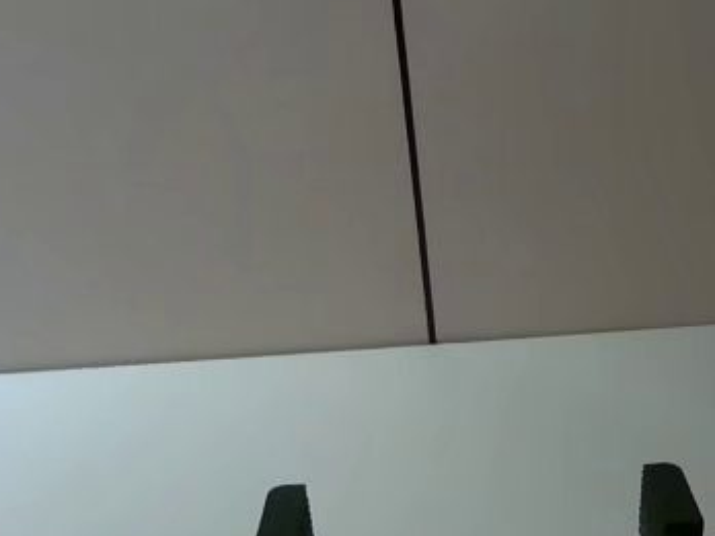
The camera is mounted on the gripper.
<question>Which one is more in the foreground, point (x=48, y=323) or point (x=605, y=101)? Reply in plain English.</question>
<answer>Point (x=605, y=101) is nearer the lens.</answer>
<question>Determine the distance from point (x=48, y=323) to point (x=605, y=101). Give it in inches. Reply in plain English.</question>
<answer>Close to 14.8 inches.</answer>
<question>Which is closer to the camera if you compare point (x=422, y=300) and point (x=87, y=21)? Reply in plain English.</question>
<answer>Going with point (x=87, y=21).</answer>
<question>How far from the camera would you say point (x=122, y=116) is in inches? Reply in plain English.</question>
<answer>The depth is 18.1 inches.</answer>
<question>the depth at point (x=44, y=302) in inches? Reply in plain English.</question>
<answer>21.3 inches or so.</answer>
